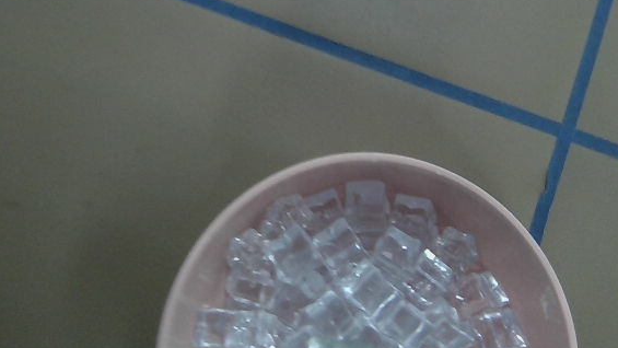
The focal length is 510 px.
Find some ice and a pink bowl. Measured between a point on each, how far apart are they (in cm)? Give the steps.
Ice: at (503, 339), depth: about 28.5 cm
Pink bowl: at (510, 254), depth: about 26.9 cm
Gap in the image plane: about 5.2 cm
Depth gap = 28.5 - 26.9 = 1.6 cm
Distance = sqrt(gap in the image plane^2 + depth gap^2) = sqrt(5.2^2 + 1.6^2) = 5.4 cm
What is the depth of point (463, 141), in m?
0.350
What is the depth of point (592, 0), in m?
0.364
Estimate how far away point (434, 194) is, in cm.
28.2
